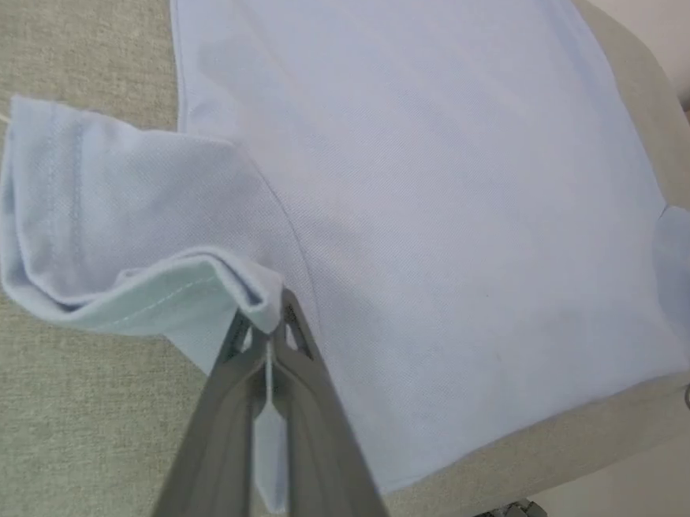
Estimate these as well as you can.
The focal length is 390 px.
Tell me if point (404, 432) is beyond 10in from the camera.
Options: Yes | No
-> No
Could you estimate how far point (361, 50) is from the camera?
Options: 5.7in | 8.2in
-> 8.2in
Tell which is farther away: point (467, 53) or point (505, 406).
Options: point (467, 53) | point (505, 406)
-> point (467, 53)
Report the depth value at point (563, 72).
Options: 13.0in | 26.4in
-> 13.0in
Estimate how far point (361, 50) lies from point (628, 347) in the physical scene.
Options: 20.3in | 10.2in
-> 10.2in
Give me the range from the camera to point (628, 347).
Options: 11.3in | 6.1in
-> 11.3in
